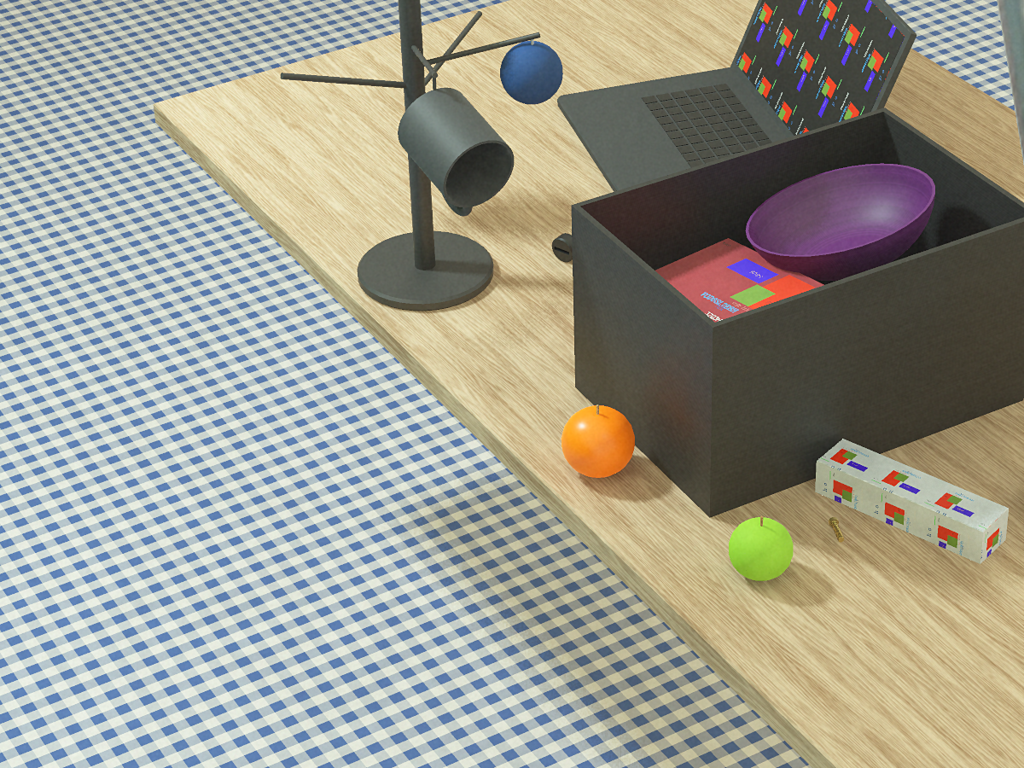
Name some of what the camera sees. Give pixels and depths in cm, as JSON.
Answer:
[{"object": "ball", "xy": [531, 72], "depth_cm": 262.1}, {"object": "bolt", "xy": [836, 528], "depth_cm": 239.9}]

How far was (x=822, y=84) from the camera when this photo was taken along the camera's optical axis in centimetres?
296.3

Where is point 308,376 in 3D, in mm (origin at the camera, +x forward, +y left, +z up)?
(4067, 329, 12)

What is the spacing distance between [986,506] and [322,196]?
0.956 meters

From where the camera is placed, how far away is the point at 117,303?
168.05 inches

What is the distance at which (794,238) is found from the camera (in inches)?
101.47

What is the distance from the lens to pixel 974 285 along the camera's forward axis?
2.453 metres

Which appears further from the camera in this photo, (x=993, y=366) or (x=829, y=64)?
(x=829, y=64)

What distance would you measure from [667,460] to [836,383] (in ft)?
0.603

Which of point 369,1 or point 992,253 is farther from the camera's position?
point 369,1

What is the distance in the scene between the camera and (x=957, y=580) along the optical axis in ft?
7.678

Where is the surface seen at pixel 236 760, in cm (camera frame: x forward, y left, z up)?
(332.8, 36.4, -49.9)

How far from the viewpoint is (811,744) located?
216.8 centimetres

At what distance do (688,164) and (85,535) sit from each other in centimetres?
123.8

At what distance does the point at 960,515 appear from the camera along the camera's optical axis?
2357 millimetres

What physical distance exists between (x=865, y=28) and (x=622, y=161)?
0.325 m

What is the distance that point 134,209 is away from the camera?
4.526 meters

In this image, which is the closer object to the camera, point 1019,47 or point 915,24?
point 1019,47
